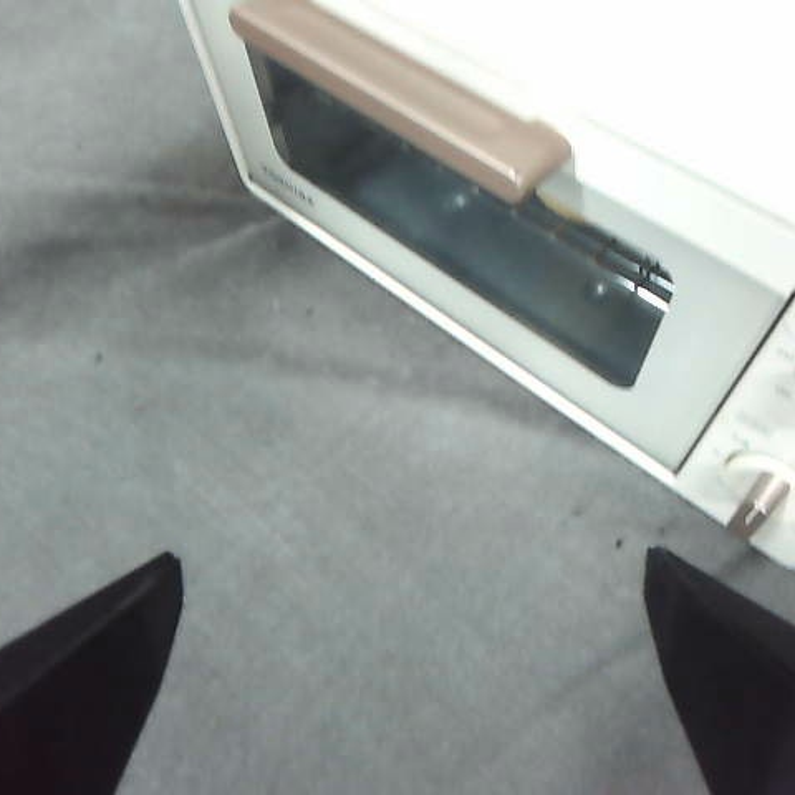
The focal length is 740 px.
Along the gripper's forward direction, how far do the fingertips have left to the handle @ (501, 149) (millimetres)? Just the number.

142

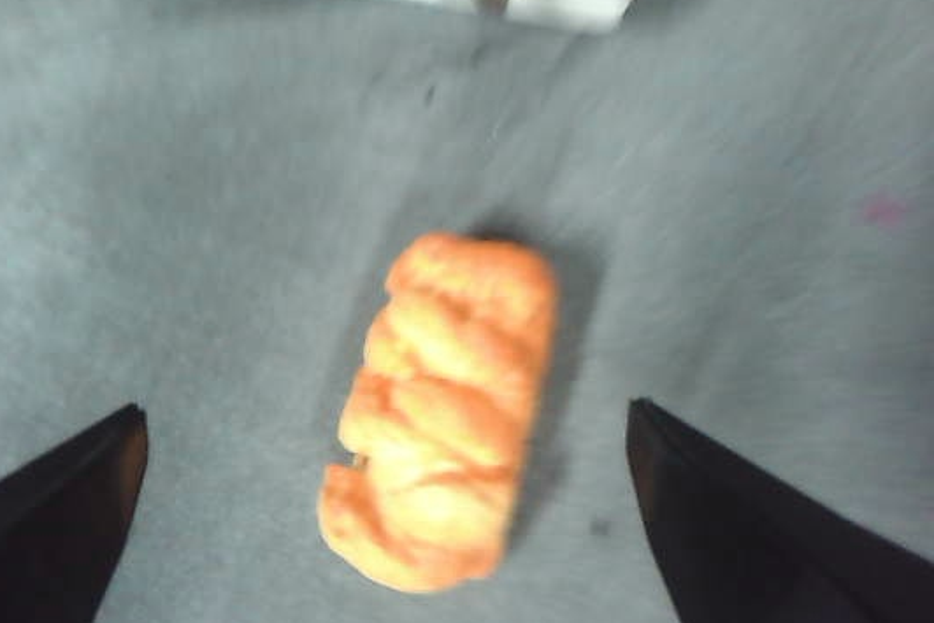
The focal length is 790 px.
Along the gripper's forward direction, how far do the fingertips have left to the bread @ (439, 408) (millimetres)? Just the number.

94

